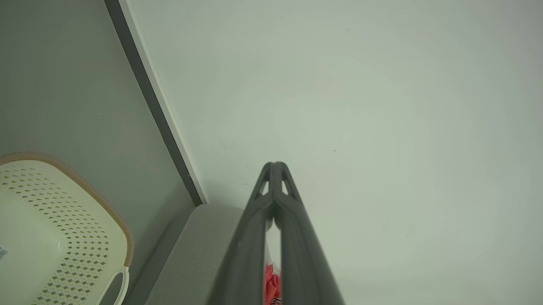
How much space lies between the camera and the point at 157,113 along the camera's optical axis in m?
0.645

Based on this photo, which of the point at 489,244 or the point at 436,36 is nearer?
the point at 436,36

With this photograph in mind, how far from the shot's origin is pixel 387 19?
466 millimetres

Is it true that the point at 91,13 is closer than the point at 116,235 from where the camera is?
No

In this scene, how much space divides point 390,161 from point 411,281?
2.310 ft

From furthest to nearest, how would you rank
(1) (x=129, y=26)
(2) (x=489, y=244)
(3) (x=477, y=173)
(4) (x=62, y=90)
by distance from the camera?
(2) (x=489, y=244)
(3) (x=477, y=173)
(1) (x=129, y=26)
(4) (x=62, y=90)

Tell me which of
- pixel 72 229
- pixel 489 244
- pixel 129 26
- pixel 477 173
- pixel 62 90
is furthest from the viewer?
pixel 489 244

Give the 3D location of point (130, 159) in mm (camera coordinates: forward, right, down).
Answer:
(602, -425, -3)

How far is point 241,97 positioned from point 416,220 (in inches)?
29.23

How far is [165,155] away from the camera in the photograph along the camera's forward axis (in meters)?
0.755

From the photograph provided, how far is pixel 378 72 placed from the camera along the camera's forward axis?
1.715 ft

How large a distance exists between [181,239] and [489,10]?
100.8cm

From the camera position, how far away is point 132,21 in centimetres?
50.2

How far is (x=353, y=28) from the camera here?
49.9 centimetres

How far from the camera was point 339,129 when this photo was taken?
0.618 metres

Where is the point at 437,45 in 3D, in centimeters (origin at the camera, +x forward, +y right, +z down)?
(45.1, 37.6, -26.2)

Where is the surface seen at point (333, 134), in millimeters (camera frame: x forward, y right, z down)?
(629, 186, -80)

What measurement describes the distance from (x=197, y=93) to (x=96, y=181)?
1.143 feet

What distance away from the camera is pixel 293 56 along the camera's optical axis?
1.780ft

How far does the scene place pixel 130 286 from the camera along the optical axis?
0.563 meters

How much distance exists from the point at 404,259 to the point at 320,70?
839 millimetres

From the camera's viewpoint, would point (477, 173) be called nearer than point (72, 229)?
No

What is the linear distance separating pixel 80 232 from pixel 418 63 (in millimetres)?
797
